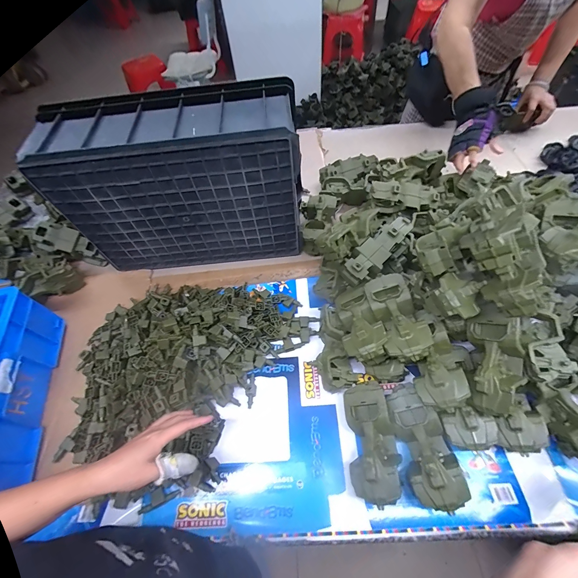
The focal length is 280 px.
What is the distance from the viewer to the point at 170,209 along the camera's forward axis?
588 mm

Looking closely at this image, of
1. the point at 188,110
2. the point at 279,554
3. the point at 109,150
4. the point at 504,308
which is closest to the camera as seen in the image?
the point at 504,308

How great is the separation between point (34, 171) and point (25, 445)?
1.660ft

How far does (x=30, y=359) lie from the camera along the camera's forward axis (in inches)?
22.75

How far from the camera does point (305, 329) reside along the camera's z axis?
2.105 feet

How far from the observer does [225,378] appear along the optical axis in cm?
56.0

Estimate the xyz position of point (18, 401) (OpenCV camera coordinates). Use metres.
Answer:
(-0.511, 0.211, 0.535)

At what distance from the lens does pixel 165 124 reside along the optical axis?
19.89 inches

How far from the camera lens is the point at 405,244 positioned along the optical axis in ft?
2.06

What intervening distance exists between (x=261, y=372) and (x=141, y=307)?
0.31 metres

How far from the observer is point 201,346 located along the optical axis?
0.57 meters

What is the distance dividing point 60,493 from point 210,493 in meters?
0.26

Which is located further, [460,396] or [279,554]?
[279,554]

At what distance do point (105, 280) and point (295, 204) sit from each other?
55.9cm

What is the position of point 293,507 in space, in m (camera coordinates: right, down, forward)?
(0.008, 0.372, 0.483)

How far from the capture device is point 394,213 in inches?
28.68

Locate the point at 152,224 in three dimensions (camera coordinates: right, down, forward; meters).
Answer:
(-0.298, -0.140, 0.620)

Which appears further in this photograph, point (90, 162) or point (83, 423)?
point (83, 423)

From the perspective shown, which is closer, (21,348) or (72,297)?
(21,348)

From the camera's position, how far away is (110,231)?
24.73 inches

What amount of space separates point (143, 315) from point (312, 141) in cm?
78.3

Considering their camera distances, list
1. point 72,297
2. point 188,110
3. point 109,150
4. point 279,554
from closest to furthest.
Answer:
point 109,150 < point 188,110 < point 72,297 < point 279,554

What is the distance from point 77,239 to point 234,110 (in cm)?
53.3
